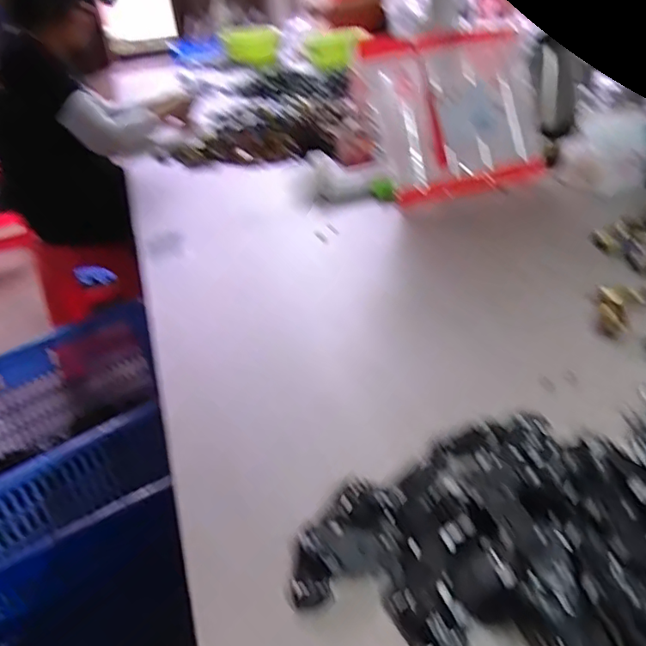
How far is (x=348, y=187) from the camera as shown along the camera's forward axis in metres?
1.077

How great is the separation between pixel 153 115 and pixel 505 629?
1.556m

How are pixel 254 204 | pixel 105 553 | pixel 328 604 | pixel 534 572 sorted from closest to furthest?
pixel 534 572
pixel 328 604
pixel 105 553
pixel 254 204

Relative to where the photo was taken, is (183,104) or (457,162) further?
(183,104)

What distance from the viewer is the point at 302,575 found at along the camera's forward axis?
0.404m

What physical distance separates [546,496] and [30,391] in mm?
1292

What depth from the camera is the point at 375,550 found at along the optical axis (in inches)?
16.12

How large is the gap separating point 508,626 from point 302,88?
1.799m

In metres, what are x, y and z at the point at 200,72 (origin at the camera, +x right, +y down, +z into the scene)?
(-0.569, -1.164, 2.617)

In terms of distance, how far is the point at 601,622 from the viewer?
334mm

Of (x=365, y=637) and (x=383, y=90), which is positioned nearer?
(x=365, y=637)

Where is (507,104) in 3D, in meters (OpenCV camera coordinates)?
(0.331, -0.392, 1.010)

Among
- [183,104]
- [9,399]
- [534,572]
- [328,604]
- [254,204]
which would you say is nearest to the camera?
[534,572]

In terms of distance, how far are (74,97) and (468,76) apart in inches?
35.05

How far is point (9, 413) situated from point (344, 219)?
37.87 inches

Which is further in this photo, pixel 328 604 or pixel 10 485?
pixel 10 485

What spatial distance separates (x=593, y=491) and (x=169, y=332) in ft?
1.709

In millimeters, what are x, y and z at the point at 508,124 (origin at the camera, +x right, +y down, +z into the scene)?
(333, -358, 1012)

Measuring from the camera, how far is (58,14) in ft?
4.961

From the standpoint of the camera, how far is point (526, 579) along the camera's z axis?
350mm

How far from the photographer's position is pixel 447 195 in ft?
3.201

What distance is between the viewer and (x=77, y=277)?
199.9 cm

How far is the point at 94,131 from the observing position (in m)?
1.334
